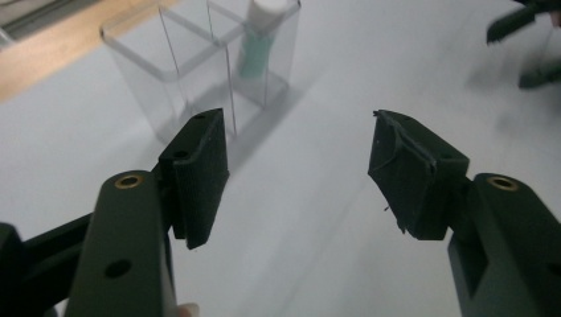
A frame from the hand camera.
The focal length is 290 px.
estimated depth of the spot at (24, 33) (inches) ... 13.3
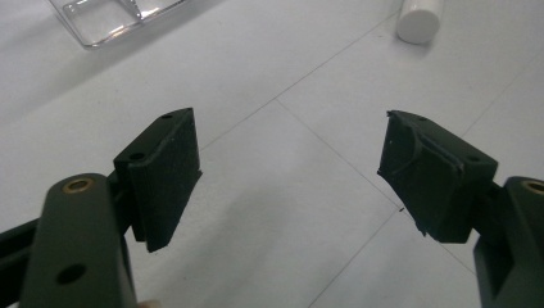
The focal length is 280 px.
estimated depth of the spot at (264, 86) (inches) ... 6.9
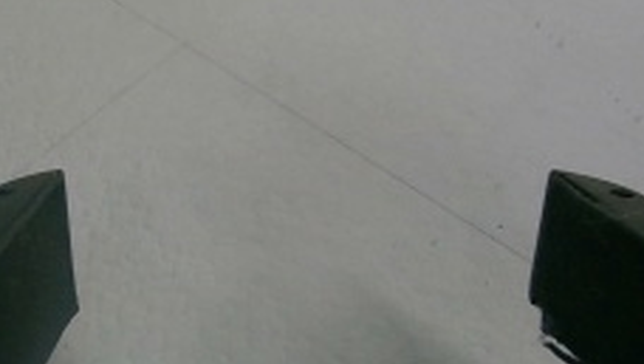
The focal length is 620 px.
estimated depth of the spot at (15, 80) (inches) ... 6.4
